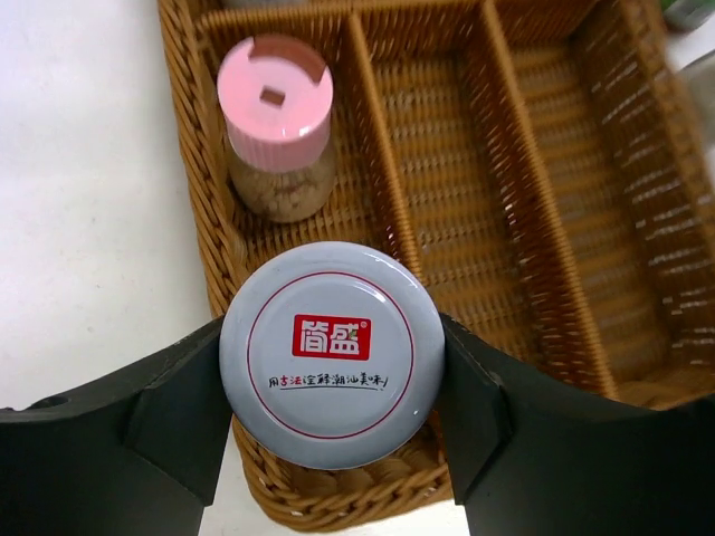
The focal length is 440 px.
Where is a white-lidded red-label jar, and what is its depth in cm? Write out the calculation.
Pixel: (333, 337)
Opposite edges: (331, 242), (331, 468)
Size in the image = 468 − 242 = 226 px
Actual size ≈ 6.1 cm
Distance = focal length × actual size / size in the image = 440 × 6.1 / 226 = 11.9 cm
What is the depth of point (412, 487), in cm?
21.3
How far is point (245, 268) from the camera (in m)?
0.26
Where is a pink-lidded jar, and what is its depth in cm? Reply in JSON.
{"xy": [274, 84], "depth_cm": 17.7}
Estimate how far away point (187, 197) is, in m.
0.28
